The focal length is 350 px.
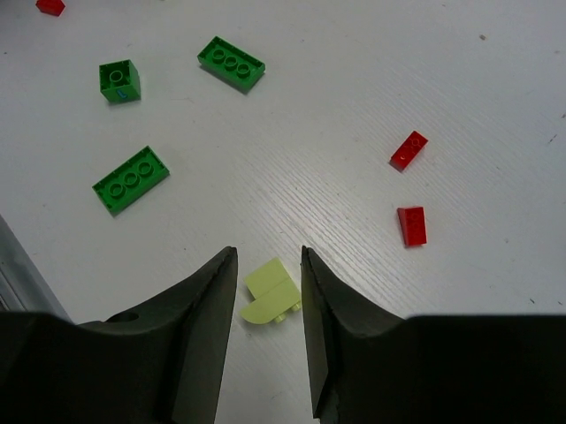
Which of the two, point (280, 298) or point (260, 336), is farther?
point (260, 336)

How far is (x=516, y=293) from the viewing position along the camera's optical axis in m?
0.285

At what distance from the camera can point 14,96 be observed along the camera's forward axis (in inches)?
14.26

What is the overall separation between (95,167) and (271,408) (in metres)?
0.271

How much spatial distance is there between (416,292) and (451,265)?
4.0 centimetres

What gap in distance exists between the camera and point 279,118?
1.119ft

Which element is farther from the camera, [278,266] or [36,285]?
[36,285]

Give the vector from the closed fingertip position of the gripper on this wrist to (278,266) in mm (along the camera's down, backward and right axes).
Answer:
(22, -120, 2)

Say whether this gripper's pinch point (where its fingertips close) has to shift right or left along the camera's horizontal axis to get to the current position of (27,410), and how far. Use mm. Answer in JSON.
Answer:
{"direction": "left", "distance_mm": 18}

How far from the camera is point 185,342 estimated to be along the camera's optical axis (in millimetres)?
72

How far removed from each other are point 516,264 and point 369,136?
0.171 metres

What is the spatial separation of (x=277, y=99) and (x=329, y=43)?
0.087m

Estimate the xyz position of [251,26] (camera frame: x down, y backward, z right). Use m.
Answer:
(-0.208, -0.375, -0.035)

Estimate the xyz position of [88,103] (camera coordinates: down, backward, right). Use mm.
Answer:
(-118, -356, -202)

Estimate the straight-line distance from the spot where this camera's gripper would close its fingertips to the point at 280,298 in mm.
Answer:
122

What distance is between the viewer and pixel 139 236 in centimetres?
31.3

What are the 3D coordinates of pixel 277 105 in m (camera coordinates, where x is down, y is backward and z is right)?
(-0.112, -0.345, -0.006)

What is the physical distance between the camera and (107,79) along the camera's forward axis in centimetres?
34.7

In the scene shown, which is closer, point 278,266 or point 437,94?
point 278,266

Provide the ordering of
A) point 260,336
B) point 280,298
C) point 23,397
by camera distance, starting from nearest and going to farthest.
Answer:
point 23,397 < point 280,298 < point 260,336

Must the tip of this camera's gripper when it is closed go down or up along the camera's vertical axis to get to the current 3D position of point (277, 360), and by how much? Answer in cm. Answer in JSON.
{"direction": "down", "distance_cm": 9.9}

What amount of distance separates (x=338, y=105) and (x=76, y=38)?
300 mm

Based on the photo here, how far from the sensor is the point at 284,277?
26.7 centimetres

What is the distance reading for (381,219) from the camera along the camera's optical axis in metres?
0.308

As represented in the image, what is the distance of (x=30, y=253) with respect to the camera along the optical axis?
313 mm

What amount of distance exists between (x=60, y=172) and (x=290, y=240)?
23.5cm

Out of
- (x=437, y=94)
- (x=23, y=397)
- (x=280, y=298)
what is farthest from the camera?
(x=437, y=94)
